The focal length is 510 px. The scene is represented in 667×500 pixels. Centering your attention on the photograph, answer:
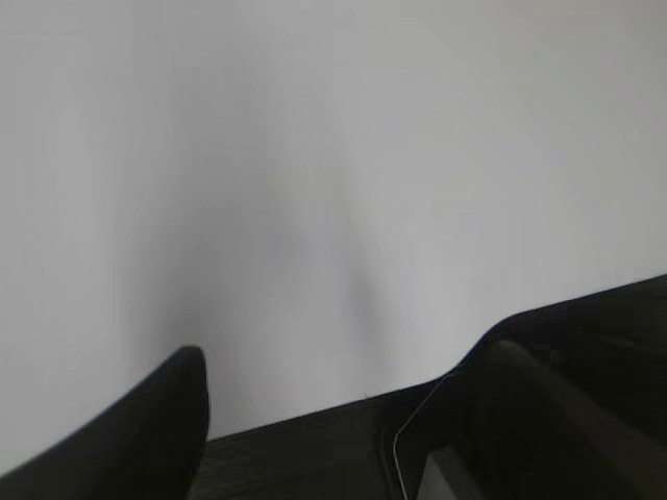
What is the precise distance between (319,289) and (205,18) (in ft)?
0.599

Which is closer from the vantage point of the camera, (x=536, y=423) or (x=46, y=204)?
(x=536, y=423)

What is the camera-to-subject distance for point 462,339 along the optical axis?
28.8 centimetres

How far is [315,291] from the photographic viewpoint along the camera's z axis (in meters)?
0.296

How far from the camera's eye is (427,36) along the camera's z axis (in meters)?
0.312

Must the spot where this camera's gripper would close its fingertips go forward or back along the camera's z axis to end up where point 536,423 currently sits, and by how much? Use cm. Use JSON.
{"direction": "back", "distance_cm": 2.7}

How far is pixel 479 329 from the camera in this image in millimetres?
288

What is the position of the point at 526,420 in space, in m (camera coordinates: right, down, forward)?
(0.036, 0.035, 0.097)

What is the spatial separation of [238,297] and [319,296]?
0.047 metres

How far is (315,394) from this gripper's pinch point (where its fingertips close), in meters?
0.178

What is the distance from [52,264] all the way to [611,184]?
12.92 inches

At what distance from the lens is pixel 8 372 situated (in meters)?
0.299

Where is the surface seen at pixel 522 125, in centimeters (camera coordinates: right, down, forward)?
(11.1, -6.3, 30.2)

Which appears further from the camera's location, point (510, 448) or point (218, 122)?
point (218, 122)

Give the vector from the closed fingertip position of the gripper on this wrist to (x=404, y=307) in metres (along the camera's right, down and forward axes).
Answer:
(0.038, 0.007, 0.172)

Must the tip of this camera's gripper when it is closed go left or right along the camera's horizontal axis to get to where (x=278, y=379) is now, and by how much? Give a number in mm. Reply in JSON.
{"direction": "left", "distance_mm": 34}

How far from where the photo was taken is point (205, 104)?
1.031 feet

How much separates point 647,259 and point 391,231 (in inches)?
5.61

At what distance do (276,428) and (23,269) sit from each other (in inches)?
6.96

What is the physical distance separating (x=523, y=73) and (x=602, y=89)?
0.046m

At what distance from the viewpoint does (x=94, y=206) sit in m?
0.310

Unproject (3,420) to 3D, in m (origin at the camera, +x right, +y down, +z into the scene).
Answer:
(-0.189, 0.107, 0.295)

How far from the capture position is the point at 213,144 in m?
0.311

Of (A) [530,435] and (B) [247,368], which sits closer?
(A) [530,435]

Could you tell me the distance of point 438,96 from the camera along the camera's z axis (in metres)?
0.307
